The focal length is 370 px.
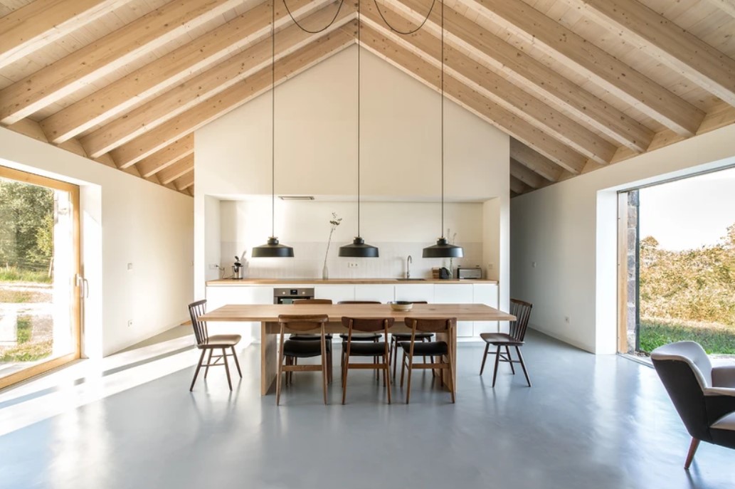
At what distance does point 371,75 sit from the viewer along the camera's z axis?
223 inches

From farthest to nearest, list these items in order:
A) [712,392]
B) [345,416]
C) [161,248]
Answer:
1. [161,248]
2. [345,416]
3. [712,392]

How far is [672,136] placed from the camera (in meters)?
3.96

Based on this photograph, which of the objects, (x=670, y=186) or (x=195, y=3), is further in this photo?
(x=670, y=186)

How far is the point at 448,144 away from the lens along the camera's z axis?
567cm

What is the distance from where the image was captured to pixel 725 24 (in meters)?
2.88

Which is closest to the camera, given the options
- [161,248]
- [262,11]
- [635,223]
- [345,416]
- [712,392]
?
[712,392]

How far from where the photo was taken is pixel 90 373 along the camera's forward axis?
4.22 meters

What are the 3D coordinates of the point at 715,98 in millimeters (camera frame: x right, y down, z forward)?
(3271, -1371, 3436)

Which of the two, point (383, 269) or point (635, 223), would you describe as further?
point (383, 269)

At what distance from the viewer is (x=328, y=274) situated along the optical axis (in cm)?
641

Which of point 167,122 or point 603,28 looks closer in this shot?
point 603,28

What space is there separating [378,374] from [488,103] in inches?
159

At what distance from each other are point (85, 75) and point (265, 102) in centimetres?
250

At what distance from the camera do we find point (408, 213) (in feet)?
21.2

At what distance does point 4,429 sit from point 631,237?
7066mm

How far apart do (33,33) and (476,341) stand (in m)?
6.08

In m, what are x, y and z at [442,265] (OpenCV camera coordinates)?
(1.32, 0.38, 6.46)

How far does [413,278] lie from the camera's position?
6.37 m

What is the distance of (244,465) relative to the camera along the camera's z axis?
2436mm

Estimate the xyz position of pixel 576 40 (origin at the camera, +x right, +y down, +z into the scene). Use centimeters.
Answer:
(208, -202, 363)

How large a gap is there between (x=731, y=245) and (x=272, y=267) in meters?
6.06

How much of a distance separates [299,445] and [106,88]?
4.11 metres
